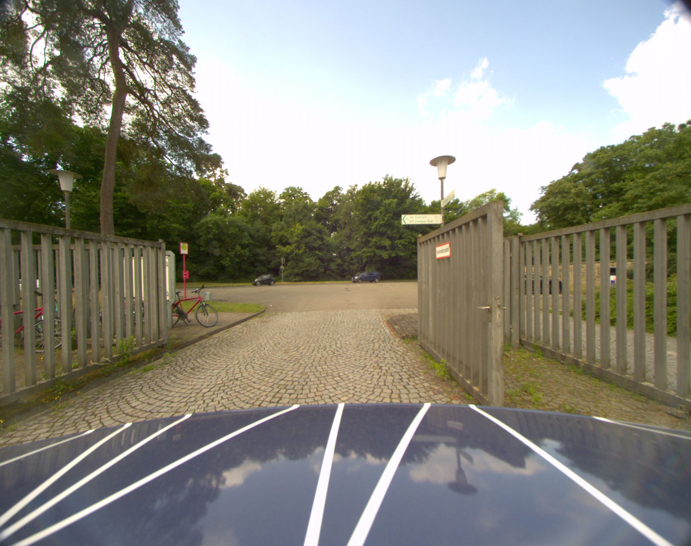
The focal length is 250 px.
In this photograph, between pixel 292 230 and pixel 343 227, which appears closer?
pixel 292 230

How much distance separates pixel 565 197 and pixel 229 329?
1908 inches

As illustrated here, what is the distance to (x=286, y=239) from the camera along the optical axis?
44.1 m

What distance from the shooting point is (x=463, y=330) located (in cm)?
316

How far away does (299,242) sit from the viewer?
1761 inches

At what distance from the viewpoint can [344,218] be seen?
50.1 m

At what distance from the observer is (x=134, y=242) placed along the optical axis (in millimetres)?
28423

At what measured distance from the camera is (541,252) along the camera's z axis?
4558 millimetres

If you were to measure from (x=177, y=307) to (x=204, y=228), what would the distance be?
3375 centimetres

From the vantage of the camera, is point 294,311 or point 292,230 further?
point 292,230

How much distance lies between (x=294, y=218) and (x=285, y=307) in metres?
37.2

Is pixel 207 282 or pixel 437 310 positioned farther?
pixel 207 282

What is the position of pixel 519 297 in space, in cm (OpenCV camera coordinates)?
(332, 47, 493)

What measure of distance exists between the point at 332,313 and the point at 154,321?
678 centimetres

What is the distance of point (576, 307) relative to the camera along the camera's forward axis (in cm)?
378

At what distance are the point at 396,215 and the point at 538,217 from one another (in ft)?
75.9

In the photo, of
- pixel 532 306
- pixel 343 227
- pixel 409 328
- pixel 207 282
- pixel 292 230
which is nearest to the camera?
pixel 532 306

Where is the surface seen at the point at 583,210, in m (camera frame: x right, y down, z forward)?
(34.05, -8.99, 37.17)

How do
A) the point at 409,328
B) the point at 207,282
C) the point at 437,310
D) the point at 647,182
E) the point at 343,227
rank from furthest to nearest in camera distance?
the point at 343,227 > the point at 207,282 > the point at 647,182 > the point at 409,328 > the point at 437,310

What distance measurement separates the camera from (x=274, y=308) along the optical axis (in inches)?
524

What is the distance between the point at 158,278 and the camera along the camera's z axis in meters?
5.16

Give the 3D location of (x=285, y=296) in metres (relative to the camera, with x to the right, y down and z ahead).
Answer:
(-4.64, 1.79, 19.37)

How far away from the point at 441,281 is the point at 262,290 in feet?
78.8
